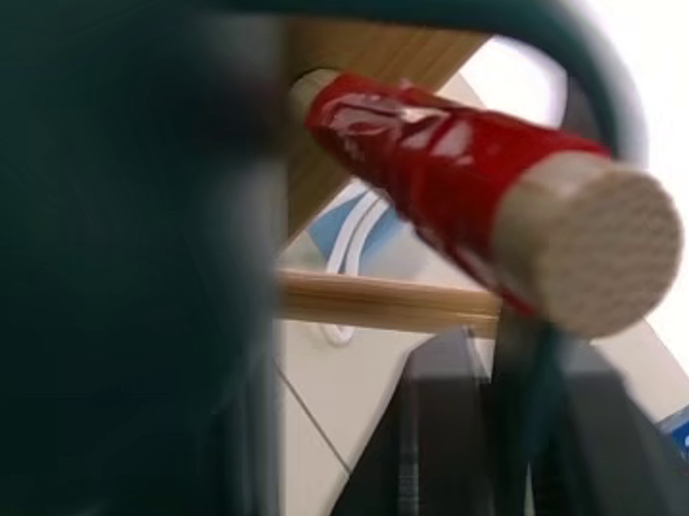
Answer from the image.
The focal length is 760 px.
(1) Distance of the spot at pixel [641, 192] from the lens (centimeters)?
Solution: Roughly 5.0 cm from the viewpoint.
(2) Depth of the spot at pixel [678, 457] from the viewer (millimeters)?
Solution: The depth is 64 mm.
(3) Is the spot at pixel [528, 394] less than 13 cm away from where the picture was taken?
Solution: yes
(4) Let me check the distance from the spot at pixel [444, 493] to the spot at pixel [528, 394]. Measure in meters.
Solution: Close to 0.012 m.
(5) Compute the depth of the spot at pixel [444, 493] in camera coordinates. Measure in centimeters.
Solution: Depth: 6.4 cm.
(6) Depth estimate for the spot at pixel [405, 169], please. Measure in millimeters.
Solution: 62 mm from the camera.
